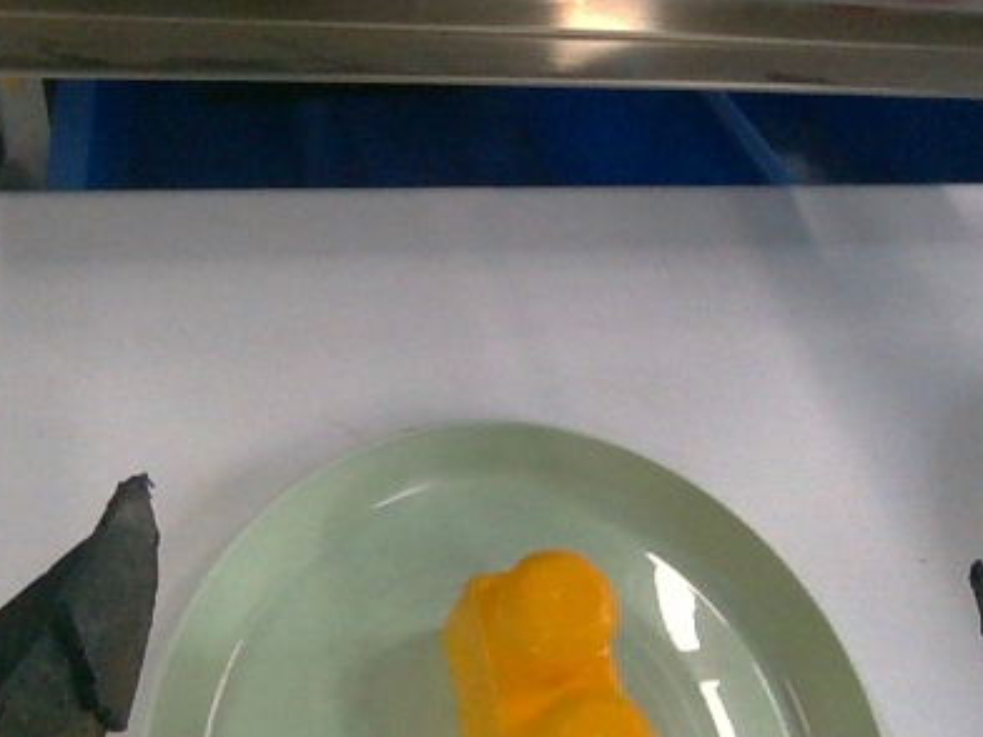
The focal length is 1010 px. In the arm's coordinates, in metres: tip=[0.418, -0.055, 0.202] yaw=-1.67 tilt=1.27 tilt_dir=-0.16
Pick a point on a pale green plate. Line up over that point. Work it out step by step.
Pale green plate: pixel (299, 720)
Going straight down, the gripper lands: below the image
Offset right in the image ≈ -0.025 m
Offset up in the image ≈ 0.046 m
Image right, in the arm's axes = (cos(yaw), sin(yaw)) = (cos(-1.67), sin(-1.67)) = (-0.099, -0.995)
Image up, in the arm's axes = (-sin(yaw), cos(yaw)) = (0.995, -0.099)
Move = offset right × image right + offset up × image up = -0.025 × (-0.099, -0.995) + 0.046 × (0.995, -0.099) = (0.048, 0.020) m
Goal = tip + move = (0.418, -0.055) + (0.048, 0.020) = (0.466, -0.035) m
Length of the move = √(0.048² + 0.020²) = 0.052 m
Lined up already (within 0.02 m)? 0.052 ≥ 0.02, so no
